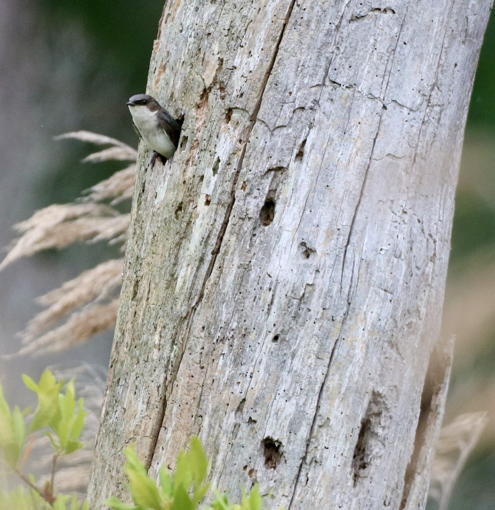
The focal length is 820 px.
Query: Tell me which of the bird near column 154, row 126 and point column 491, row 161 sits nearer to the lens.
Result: the bird near column 154, row 126
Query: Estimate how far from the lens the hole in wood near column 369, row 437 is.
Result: roughly 844 mm
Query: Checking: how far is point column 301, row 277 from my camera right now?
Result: roughly 842 mm
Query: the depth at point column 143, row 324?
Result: roughly 930 mm
